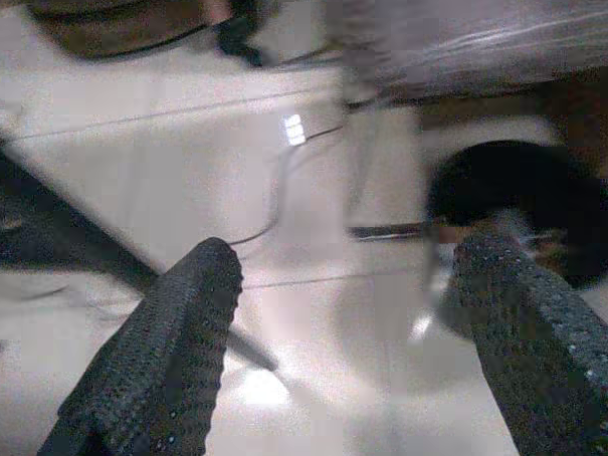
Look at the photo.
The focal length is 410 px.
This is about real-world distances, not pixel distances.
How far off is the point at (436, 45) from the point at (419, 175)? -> Around 17.2in.
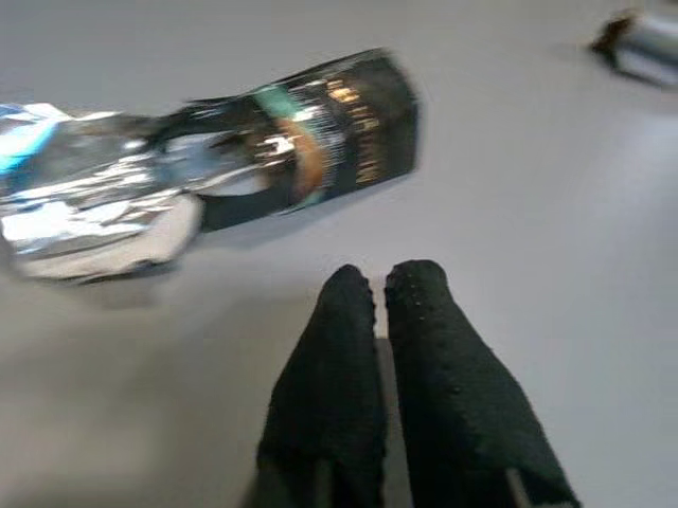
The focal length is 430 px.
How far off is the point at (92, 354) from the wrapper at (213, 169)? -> Around 2.2in.
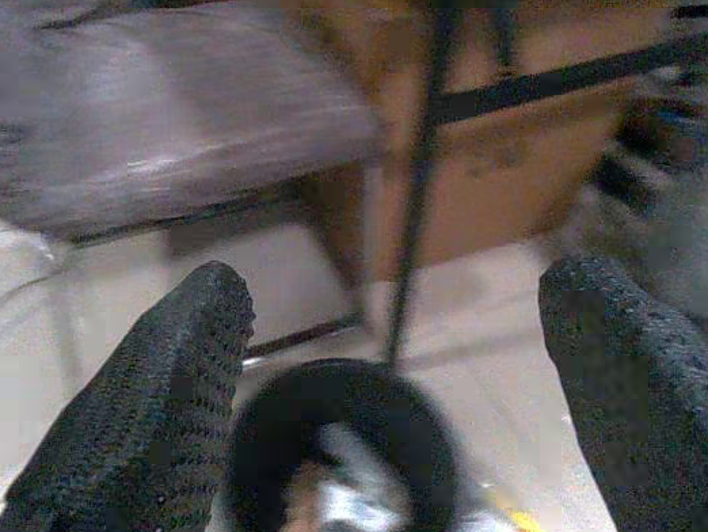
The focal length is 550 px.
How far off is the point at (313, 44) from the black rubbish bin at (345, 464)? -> Around 23.0in.
